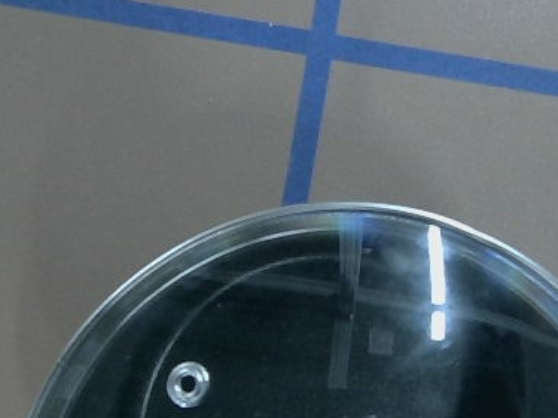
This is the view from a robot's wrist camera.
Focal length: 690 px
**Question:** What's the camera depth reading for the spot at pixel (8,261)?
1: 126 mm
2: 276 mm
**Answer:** 2

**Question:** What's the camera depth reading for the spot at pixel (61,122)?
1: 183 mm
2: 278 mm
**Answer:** 2

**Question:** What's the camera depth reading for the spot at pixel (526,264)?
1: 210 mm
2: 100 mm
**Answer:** 1

